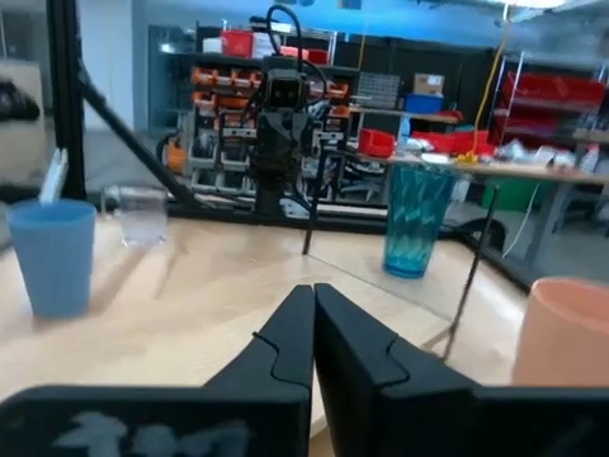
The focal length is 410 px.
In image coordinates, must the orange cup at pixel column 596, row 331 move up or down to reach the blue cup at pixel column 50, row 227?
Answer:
Up.
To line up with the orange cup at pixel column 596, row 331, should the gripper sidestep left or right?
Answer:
Right.
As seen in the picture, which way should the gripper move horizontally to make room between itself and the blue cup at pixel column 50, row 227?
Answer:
Right.
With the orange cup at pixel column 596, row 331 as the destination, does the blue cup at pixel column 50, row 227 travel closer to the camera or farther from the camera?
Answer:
Closer.
